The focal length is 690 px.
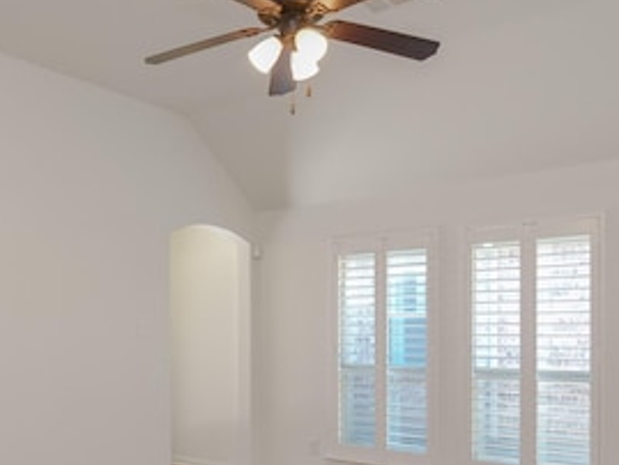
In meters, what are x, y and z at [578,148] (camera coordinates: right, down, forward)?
(1.66, -0.50, 4.99)

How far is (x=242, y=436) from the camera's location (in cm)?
622

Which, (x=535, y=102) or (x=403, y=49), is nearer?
(x=403, y=49)

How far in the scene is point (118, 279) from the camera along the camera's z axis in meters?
4.97

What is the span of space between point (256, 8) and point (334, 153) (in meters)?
2.84

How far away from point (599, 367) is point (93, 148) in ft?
12.2

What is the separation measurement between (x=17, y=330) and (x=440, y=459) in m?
3.28

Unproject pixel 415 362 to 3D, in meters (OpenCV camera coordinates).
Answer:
(0.79, 1.03, 5.55)

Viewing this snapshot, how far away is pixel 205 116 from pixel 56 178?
149 cm

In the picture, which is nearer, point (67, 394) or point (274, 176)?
point (67, 394)

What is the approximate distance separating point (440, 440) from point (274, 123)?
2.72m

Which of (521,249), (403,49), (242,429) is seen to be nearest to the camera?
(403,49)

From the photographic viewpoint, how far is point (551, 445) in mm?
4998

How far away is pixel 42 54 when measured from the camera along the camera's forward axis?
4.33 m

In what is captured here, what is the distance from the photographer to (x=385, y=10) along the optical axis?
3936 mm

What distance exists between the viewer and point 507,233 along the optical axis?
5312mm

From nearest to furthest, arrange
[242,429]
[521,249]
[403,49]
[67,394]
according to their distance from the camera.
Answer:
[403,49] < [67,394] < [521,249] < [242,429]

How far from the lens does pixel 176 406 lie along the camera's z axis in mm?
6866

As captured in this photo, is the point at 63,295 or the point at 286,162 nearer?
the point at 63,295

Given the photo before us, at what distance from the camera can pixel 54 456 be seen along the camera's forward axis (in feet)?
14.1

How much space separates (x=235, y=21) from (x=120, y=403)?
2.72m

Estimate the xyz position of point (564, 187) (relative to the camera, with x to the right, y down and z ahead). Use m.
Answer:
(1.65, -0.26, 5.16)

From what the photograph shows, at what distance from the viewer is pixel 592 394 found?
4914 millimetres
